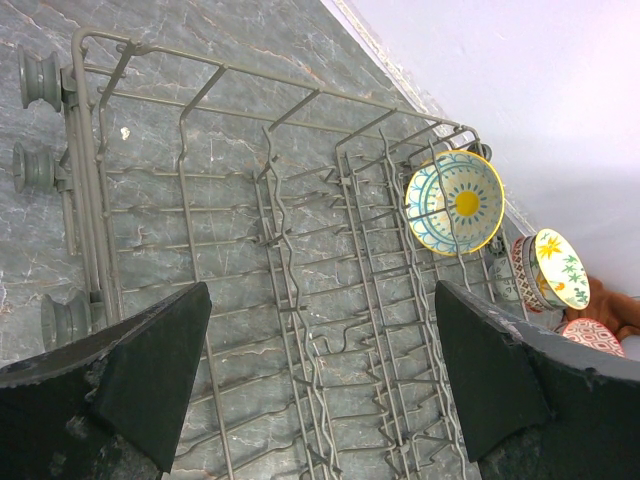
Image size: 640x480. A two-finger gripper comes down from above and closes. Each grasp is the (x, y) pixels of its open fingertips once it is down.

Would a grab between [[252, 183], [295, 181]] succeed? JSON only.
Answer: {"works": true}

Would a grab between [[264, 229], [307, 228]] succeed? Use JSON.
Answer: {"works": false, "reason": "off_balance"}

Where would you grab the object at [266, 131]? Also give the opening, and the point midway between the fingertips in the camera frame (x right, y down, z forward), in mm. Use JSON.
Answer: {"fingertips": [[255, 175], [288, 170]], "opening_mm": 40, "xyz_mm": [-52, -64, 379]}

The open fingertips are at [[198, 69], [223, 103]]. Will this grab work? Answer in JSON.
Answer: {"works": true}

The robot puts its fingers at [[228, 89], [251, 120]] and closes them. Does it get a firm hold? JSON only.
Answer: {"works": false, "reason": "finger_hits_object"}

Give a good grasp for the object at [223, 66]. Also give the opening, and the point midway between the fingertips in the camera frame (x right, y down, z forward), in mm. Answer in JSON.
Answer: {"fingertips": [[190, 74], [233, 102]], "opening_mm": 35, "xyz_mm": [-83, -110, 284]}

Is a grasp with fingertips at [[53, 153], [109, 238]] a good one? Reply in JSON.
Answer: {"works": false, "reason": "too_narrow"}

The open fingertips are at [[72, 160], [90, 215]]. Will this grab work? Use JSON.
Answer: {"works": false, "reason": "too_narrow"}

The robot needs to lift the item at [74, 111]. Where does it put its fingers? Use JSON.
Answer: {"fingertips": [[47, 192], [112, 183]]}

